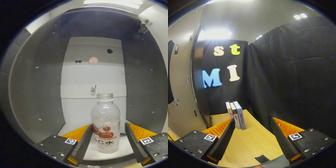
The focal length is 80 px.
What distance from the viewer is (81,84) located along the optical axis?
40.0cm

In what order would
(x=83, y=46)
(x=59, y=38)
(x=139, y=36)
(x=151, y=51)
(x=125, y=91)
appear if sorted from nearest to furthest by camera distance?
(x=151, y=51)
(x=139, y=36)
(x=59, y=38)
(x=125, y=91)
(x=83, y=46)

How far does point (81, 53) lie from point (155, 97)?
45.6 cm

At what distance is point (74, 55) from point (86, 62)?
3.83 inches

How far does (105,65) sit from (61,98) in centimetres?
32.1

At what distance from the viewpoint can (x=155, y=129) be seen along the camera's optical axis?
0.356ft

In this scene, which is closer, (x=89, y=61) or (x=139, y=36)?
(x=139, y=36)

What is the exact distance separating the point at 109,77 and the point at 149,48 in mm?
272

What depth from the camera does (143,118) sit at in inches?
7.64

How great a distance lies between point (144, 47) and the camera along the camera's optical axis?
7.21 inches

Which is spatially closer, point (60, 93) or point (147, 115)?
point (147, 115)

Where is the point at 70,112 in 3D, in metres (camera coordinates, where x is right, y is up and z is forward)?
(-0.082, -0.172, 0.385)

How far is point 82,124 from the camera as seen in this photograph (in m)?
0.368

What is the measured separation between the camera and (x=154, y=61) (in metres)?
0.145

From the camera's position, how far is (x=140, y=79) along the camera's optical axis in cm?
23.8

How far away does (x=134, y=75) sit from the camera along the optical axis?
0.917 ft

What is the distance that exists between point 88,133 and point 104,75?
0.346 metres

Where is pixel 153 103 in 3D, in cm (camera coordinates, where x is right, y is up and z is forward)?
(21.5, -7.3, 15.1)

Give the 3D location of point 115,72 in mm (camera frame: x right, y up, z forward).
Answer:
(175, 75, 394)

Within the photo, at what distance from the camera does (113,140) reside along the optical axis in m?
0.104

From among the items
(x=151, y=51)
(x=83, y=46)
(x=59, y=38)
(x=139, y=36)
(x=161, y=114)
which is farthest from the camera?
(x=83, y=46)

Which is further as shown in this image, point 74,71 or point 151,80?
point 74,71

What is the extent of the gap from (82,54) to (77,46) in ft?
0.306
